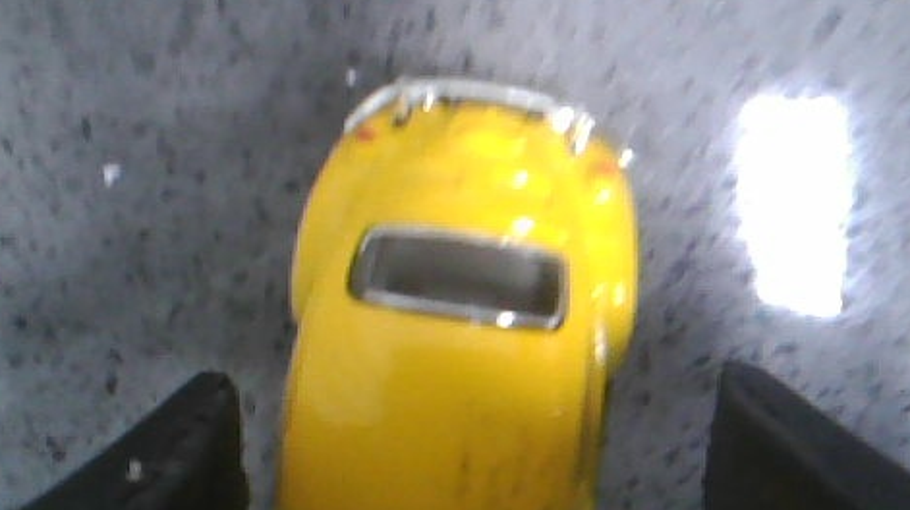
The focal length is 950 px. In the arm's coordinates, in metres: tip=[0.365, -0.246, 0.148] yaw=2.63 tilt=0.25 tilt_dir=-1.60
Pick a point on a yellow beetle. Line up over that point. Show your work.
Yellow beetle: pixel (462, 290)
Where the gripper would land: (463, 483)
Gap right in the picture ≈ -0.001 m
Gap up in the picture ≈ 0.026 m
Picture right, in the arm's axes = (cos(yaw), sin(yaw)) = (cos(2.63), sin(2.63)) = (-0.872, 0.490)
Picture up, in the arm's axes = (-sin(yaw), cos(yaw)) = (-0.490, -0.872)
Move = gap right · picture right + gap up · picture up = -0.001 · (-0.872, 0.490) + 0.026 · (-0.490, -0.872) = (-0.012, -0.023) m
Goal = tip + move = (0.365, -0.246) + (-0.012, -0.023) = (0.353, -0.269) m
Length of the move = √((-0.012)² + (-0.023)²) = 0.026 m
Lined up to begin with (within 0.02 m)? 0.026 ≥ 0.02, so no
